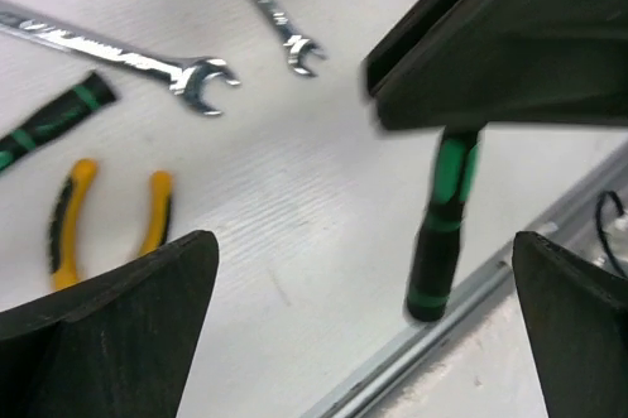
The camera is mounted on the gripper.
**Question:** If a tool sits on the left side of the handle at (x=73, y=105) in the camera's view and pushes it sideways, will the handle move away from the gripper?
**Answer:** no

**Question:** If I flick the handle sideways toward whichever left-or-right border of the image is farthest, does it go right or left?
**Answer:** right

